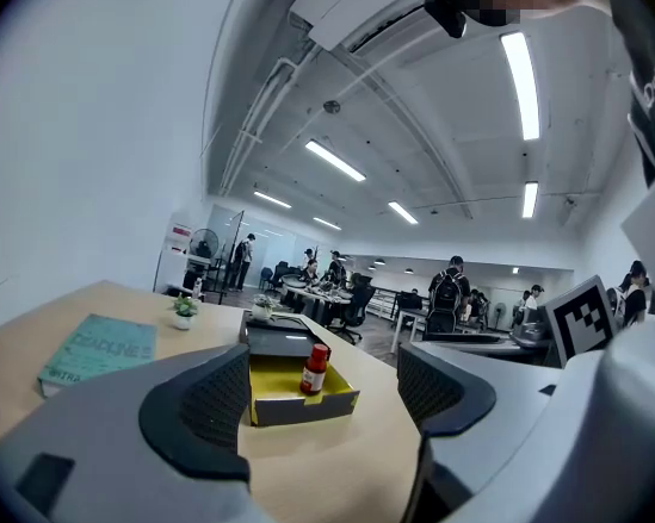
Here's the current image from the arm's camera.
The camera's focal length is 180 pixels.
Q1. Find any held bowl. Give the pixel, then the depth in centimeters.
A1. I don't see any held bowl in this image.

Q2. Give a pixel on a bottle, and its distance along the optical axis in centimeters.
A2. [316, 371], 33cm

